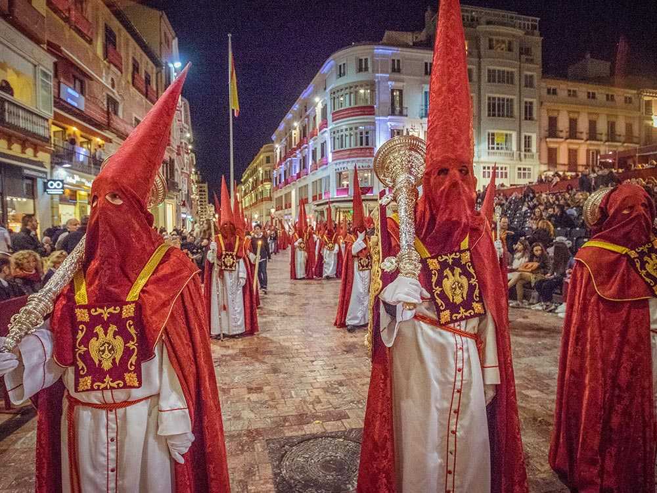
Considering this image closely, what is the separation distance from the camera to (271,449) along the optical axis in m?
3.81

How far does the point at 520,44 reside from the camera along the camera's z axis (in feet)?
117

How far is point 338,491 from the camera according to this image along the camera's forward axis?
320 cm

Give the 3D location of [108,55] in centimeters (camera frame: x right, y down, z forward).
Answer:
(-1268, -1101, 2353)

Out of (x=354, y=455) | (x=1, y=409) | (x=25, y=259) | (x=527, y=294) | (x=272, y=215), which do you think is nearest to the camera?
(x=354, y=455)

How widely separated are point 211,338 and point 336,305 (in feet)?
13.6

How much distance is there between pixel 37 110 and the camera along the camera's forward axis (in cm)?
1546

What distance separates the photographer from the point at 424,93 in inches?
1369

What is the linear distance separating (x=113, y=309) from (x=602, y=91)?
158 feet

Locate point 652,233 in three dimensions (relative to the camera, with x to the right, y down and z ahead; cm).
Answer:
(247, -10, 312)

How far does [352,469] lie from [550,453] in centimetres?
165

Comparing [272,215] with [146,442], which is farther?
[272,215]

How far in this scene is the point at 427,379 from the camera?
2.50 meters

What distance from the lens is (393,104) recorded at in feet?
115

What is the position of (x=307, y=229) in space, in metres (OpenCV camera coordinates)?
(-0.95, -0.80, 18.67)

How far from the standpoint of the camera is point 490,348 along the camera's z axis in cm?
254

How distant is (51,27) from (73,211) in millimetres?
8206

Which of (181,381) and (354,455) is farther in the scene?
(354,455)

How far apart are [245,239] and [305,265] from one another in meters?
9.20

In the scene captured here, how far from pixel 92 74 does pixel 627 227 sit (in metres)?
24.5

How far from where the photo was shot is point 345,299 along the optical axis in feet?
28.3

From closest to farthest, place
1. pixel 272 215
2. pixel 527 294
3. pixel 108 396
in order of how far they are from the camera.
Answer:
pixel 108 396
pixel 527 294
pixel 272 215

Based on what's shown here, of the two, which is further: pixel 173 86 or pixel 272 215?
pixel 272 215
